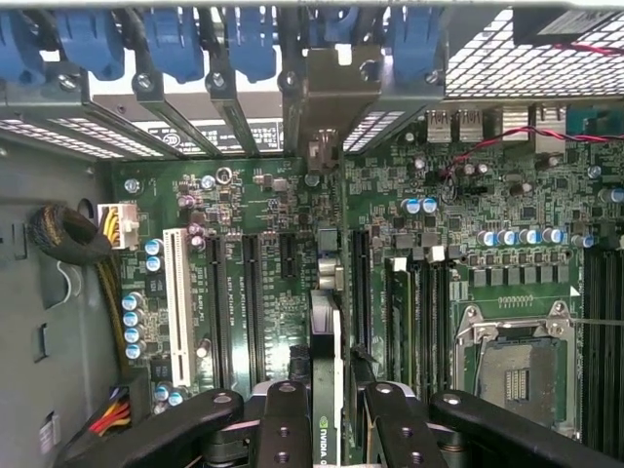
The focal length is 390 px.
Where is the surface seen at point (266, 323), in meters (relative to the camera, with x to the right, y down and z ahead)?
(-0.026, 0.049, 0.222)

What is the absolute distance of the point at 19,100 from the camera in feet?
0.341

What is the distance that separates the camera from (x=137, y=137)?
15.7 centimetres

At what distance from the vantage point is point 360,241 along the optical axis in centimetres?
22.0

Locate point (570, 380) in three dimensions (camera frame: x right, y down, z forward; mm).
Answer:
(161, 88, 236)

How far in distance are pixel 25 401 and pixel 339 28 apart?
0.174 meters

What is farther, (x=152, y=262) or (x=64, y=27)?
(x=152, y=262)

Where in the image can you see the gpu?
(326,351)

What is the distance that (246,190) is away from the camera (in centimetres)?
21.7

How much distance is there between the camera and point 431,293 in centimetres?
22.4

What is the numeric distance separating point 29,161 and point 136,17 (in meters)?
0.093

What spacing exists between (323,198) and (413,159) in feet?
0.187

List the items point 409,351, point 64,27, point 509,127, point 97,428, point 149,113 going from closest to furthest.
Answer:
point 64,27
point 149,113
point 97,428
point 509,127
point 409,351

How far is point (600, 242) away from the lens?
0.750 feet

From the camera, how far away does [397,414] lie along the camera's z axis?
0.093 metres

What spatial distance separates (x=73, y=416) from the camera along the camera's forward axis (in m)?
0.177

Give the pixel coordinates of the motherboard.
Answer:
[273, 194]

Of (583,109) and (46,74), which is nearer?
(46,74)

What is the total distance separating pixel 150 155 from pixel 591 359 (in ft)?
0.937
